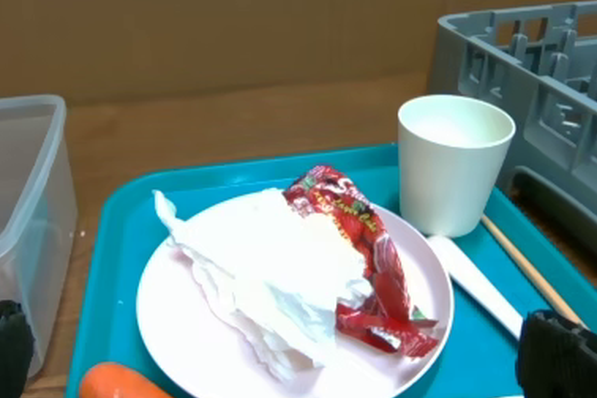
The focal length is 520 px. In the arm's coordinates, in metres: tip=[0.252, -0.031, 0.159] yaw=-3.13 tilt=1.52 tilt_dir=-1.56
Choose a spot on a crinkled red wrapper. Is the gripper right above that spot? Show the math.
Crinkled red wrapper: at (386, 322)
Spot straight below the gripper: below the image
Offset right in the image ~ 0.057 m
Offset up in the image ~ 0.127 m
Image right, in the arm's axes = (cos(yaw), sin(yaw)) = (cos(-3.13), sin(-3.13)) = (-1.000, -0.012)
Image up, in the arm's axes = (-sin(yaw), cos(yaw)) = (0.012, -1.000)
Move = offset right * image right + offset up * image up = 0.057 * (-1.000, -0.012) + 0.127 * (0.012, -1.000) = (-0.055, -0.128) m
Target = tip + move = (0.252, -0.031) + (-0.055, -0.128) = (0.197, -0.159) m
Length of the move = sqrt((-0.055)**2 + (-0.128)**2) = 0.139 m
Lined up (within 0.02 m)? 0.139 >= 0.02, so no
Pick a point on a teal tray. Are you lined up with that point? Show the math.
Teal tray: at (469, 376)
Spot straight below the gripper: below the image
Offset right in the image ~ 0.101 m
Offset up in the image ~ 0.112 m
Image right, in the arm's axes = (cos(yaw), sin(yaw)) = (cos(-3.13), sin(-3.13)) = (-1.000, -0.012)
Image up, in the arm's axes = (-sin(yaw), cos(yaw)) = (0.012, -1.000)
Move = offset right * image right + offset up * image up = 0.101 * (-1.000, -0.012) + 0.112 * (0.012, -1.000) = (-0.100, -0.113) m
Target = tip + move = (0.252, -0.031) + (-0.100, -0.113) = (0.152, -0.144) m
Length of the move = sqrt((-0.100)**2 + (-0.113)**2) = 0.151 m
Lined up (within 0.02 m)? 0.151 >= 0.02, so no
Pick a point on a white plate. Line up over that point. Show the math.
White plate: at (199, 349)
Spot straight below the gripper: below the image
Offset right in the image ~ -0.045 m
Offset up in the image ~ 0.131 m
Image right, in the arm's axes = (cos(yaw), sin(yaw)) = (cos(-3.13), sin(-3.13)) = (-1.000, -0.012)
Image up, in the arm's axes = (-sin(yaw), cos(yaw)) = (0.012, -1.000)
Move = offset right * image right + offset up * image up = -0.045 * (-1.000, -0.012) + 0.131 * (0.012, -1.000) = (0.047, -0.130) m
Target = tip + move = (0.252, -0.031) + (0.047, -0.130) = (0.299, -0.161) m
Length of the move = sqrt(0.047**2 + (-0.130)**2) = 0.138 m
Lined up to begin with (within 0.02 m)? 0.138 >= 0.02, so no
